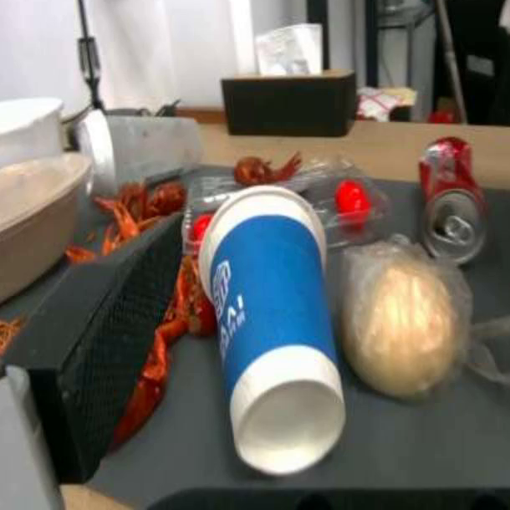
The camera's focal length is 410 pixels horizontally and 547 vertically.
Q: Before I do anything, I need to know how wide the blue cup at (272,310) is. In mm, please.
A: 64
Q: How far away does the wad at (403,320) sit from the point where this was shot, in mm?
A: 243
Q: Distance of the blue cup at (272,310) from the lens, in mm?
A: 218
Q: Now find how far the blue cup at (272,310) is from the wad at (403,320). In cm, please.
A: 8.0
